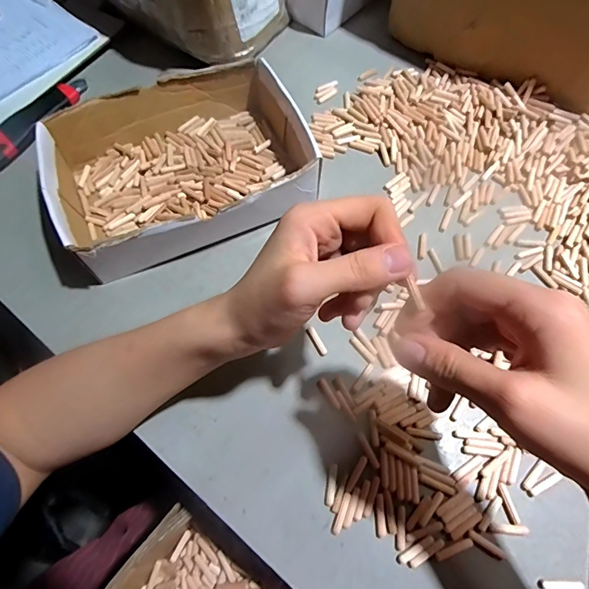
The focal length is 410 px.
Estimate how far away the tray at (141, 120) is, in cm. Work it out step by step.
Opposite edges: (48, 213), (304, 117)
Actual span ≈ 27.7 cm
Span in the image = √((304 − 48)² + (213 − 117)²) = 273 px
Depth = focal length × actual span ÷ span in the image = 410 × 27.7 ÷ 273 = 41.6 cm
